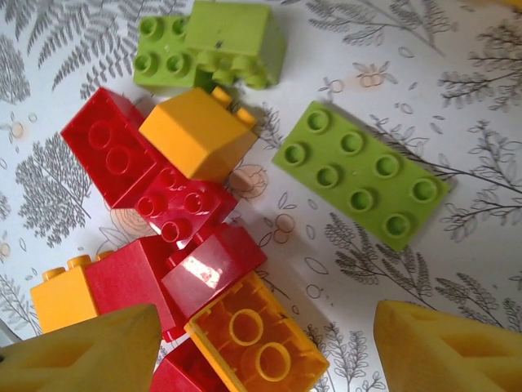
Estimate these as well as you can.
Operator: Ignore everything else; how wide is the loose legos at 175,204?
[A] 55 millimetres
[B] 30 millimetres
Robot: B
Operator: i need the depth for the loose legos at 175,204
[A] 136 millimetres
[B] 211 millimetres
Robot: A
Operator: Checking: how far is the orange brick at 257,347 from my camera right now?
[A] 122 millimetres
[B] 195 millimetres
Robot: A
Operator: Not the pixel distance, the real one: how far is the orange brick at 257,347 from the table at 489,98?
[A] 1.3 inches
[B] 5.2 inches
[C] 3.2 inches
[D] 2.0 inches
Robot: B
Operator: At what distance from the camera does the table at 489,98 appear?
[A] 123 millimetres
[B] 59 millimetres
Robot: A
